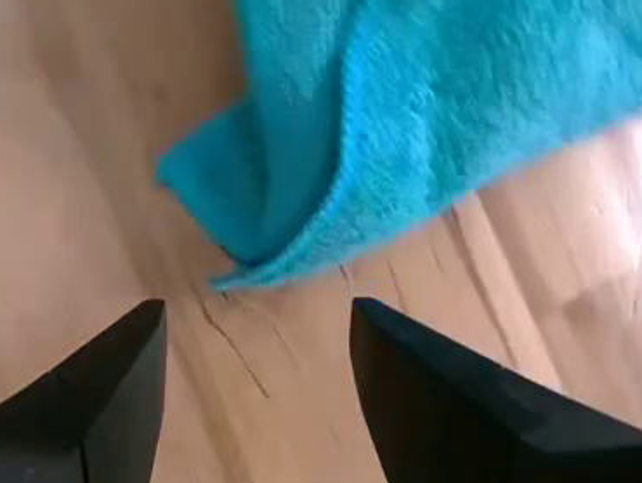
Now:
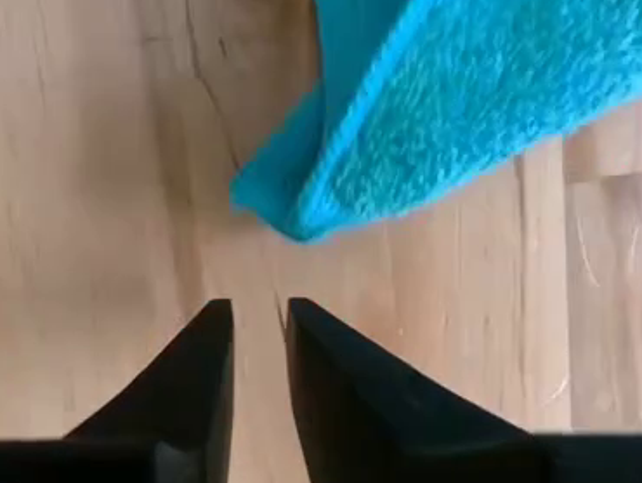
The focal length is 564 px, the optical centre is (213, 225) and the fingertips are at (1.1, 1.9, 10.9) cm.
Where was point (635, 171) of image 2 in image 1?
[582, 290]
